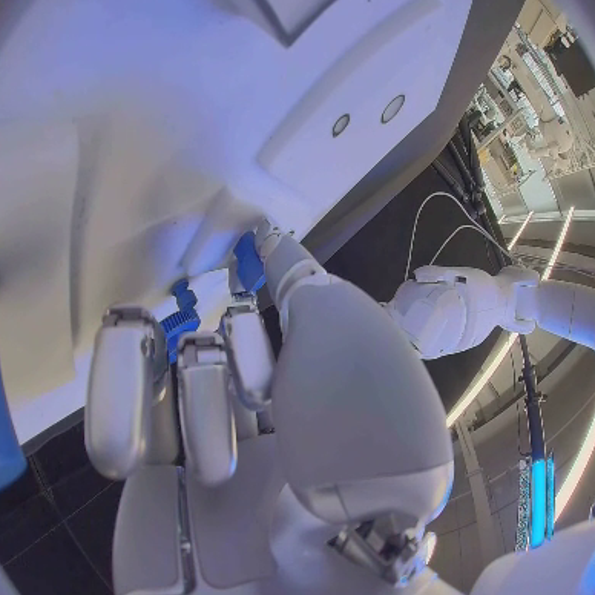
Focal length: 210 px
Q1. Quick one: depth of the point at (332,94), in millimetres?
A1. About 75 millimetres from the camera.

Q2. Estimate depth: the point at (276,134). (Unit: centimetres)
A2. 8.6 centimetres, roughly.

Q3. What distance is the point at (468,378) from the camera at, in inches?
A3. It's about 37.8 inches away.

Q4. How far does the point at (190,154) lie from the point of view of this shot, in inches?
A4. Around 2.5 inches.

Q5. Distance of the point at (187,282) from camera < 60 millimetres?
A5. No.

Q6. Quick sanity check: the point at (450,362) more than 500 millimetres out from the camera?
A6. Yes.

